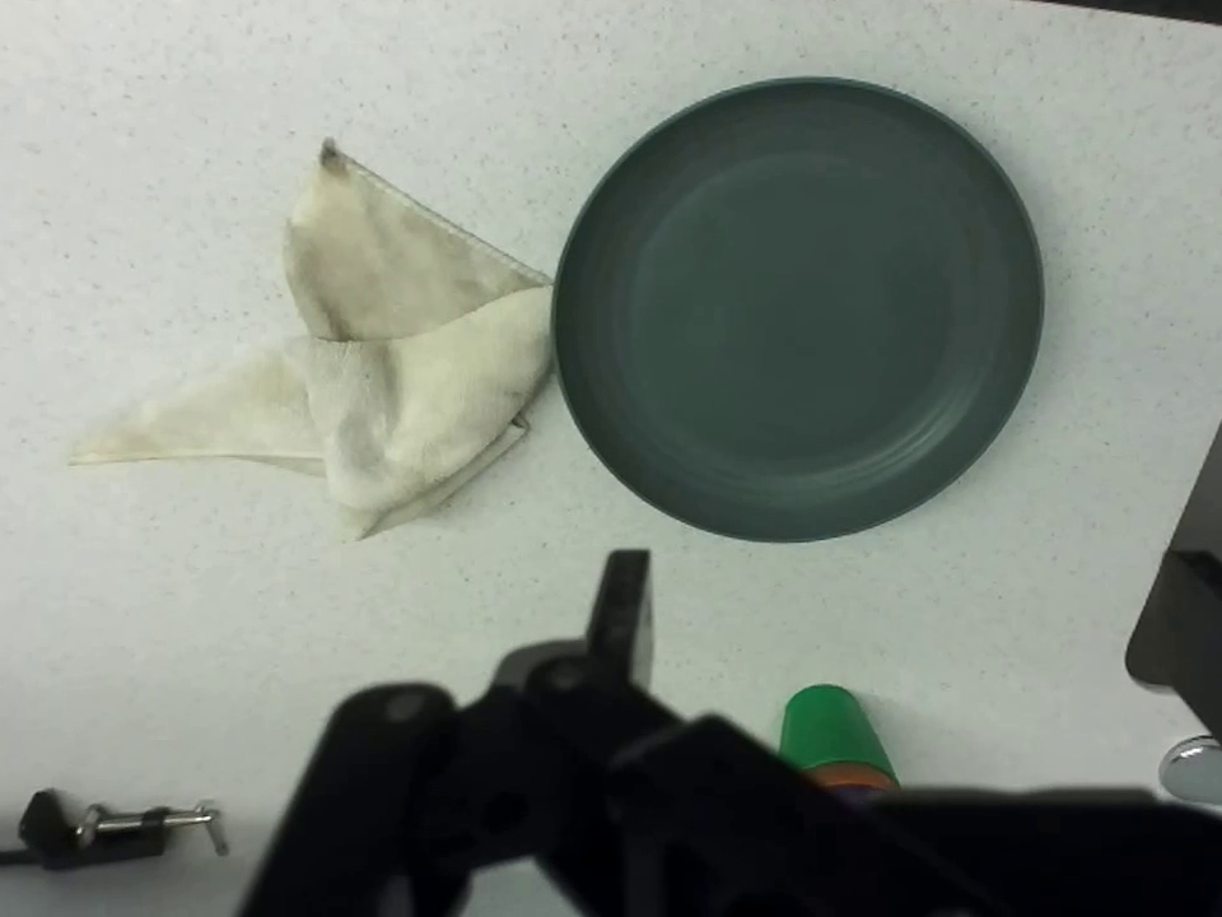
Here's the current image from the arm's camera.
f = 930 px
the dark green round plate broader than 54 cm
no

